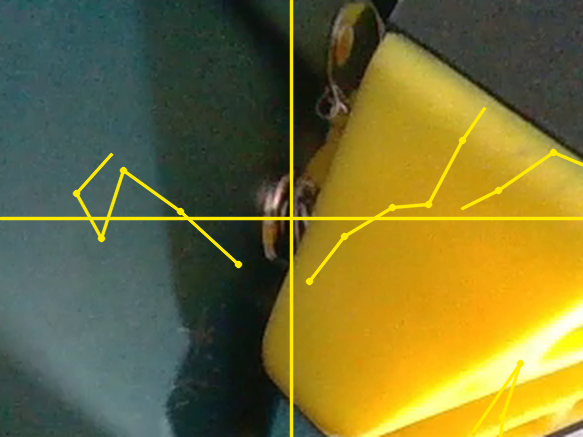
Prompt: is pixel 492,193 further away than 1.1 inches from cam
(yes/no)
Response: Yes.

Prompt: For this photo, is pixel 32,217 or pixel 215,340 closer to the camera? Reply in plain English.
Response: Should be pixel 32,217.

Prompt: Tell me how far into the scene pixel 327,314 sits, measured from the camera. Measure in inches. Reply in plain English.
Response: It's about 3.2 inches away.

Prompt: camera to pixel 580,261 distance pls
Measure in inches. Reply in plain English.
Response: Around 2.7 inches.

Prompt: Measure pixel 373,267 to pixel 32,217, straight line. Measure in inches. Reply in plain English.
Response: It comes to 1.3 inches.

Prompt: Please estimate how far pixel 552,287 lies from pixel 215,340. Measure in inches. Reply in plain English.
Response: Best guess: 1.3 inches.

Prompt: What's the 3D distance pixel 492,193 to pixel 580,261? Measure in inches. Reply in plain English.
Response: Somewhere around 0.4 inches.

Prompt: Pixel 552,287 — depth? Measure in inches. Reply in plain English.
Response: It's about 2.7 inches away.

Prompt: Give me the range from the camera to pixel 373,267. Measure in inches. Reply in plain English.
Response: About 3.1 inches.

